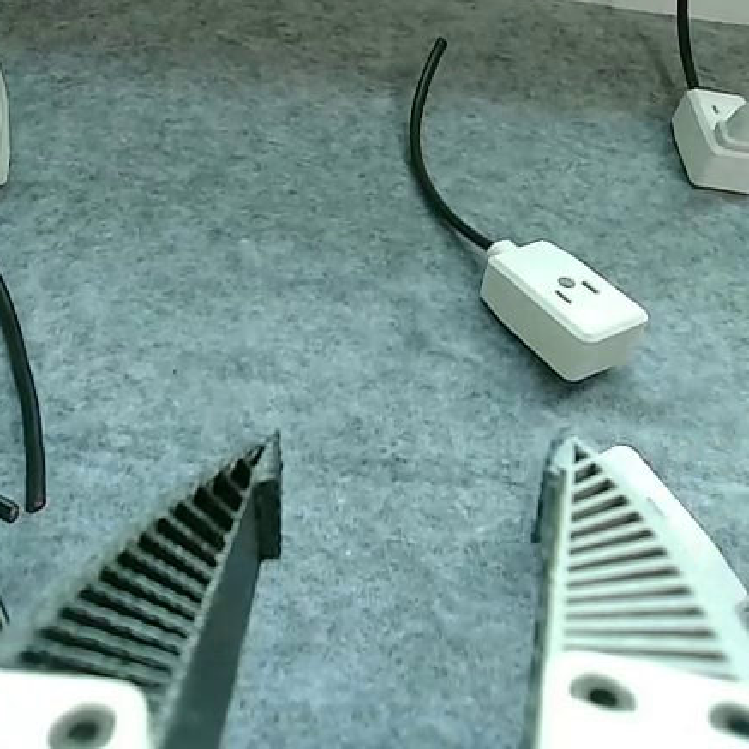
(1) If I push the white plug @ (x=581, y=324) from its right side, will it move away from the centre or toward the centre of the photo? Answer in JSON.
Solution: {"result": "toward the centre"}
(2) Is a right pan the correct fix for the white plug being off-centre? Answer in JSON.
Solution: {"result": "yes"}
